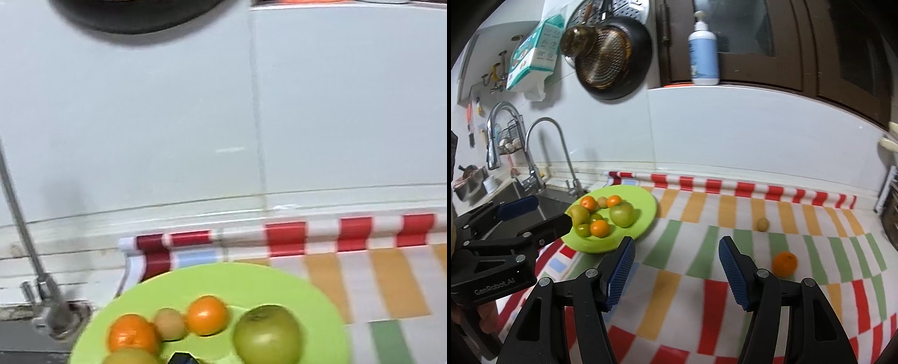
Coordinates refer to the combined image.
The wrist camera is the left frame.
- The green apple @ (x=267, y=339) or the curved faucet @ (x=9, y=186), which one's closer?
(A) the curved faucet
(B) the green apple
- (B) the green apple
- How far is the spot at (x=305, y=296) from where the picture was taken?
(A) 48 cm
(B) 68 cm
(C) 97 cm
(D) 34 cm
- (D) 34 cm
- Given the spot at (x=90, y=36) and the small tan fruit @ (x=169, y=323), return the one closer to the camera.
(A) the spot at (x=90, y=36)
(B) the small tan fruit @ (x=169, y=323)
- (B) the small tan fruit @ (x=169, y=323)
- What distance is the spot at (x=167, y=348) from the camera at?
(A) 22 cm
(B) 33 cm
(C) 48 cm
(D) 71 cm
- (B) 33 cm
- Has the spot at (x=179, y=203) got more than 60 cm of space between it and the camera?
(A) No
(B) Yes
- (A) No
